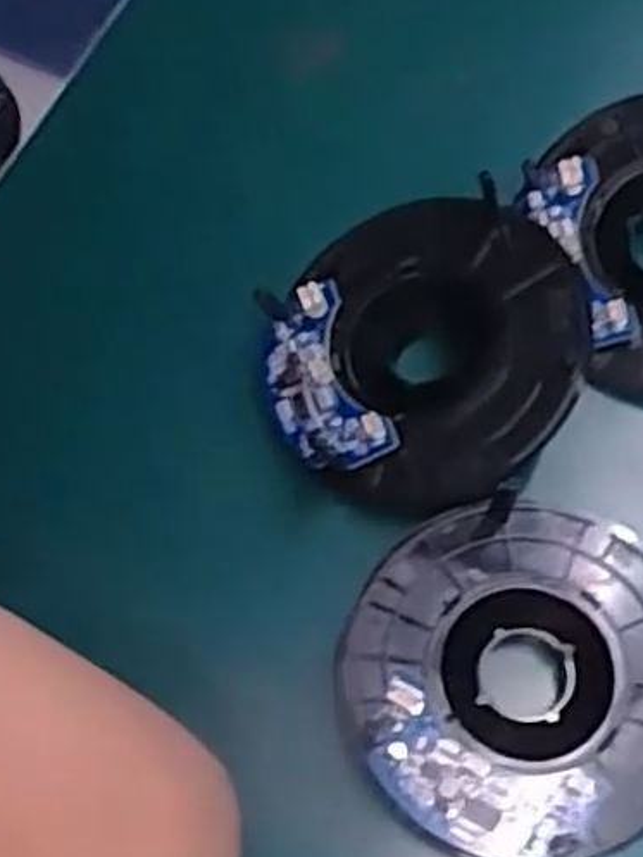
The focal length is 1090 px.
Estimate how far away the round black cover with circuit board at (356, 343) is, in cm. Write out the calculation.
Endpoints: (264, 357), (590, 357)
Real size ~ 10.3 cm
Size in pixels = 590 - 264 = 326 px
Distance from the camera = focal length * real size / size in pixels = 1090 * 10.3 / 326 = 34.4 cm
